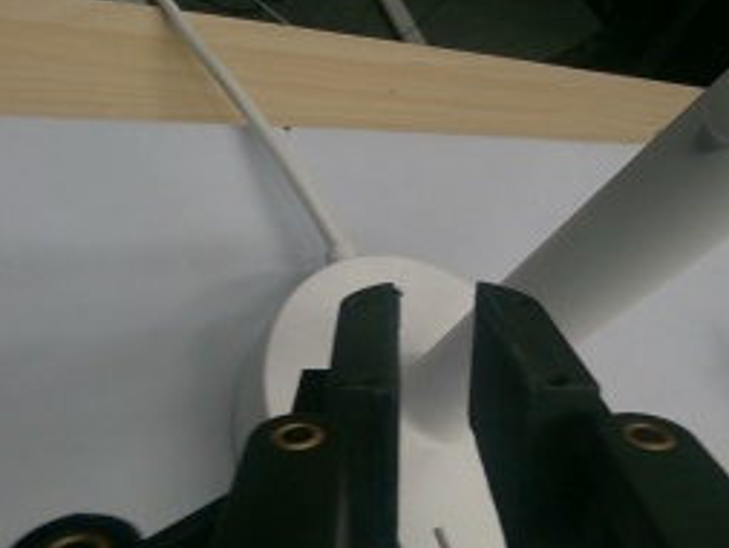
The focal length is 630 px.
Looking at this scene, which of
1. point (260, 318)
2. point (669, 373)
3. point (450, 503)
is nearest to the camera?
point (450, 503)

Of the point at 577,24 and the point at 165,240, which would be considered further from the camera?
the point at 577,24

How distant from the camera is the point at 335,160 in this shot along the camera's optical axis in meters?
0.26

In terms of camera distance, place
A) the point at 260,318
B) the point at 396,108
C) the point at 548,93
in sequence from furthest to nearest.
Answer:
1. the point at 548,93
2. the point at 396,108
3. the point at 260,318

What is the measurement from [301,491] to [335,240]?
0.506ft

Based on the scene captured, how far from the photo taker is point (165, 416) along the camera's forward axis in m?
0.17

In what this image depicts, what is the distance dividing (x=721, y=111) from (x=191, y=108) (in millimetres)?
223

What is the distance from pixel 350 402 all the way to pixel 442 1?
6.581ft

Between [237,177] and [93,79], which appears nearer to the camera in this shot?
[237,177]

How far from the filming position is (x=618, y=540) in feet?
0.21

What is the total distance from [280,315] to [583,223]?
8.5cm

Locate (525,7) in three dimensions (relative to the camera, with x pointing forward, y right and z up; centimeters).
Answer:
(212.7, 54.5, 89.9)

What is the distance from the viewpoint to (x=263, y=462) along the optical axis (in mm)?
65

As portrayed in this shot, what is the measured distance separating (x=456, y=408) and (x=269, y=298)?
0.08 meters

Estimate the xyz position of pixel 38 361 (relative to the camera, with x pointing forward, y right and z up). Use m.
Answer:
(0.165, -0.086, -0.023)

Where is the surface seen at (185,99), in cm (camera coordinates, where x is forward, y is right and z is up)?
(27.3, -7.6, 7.5)

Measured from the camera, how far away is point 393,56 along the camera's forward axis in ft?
1.20

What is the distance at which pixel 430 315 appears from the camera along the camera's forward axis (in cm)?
19.3

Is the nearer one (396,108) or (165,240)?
(165,240)

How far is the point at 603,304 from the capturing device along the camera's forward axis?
122mm

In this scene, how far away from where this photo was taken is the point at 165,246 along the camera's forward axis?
20.2cm

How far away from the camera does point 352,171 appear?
26.1 centimetres

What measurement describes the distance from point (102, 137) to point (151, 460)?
4.43 inches
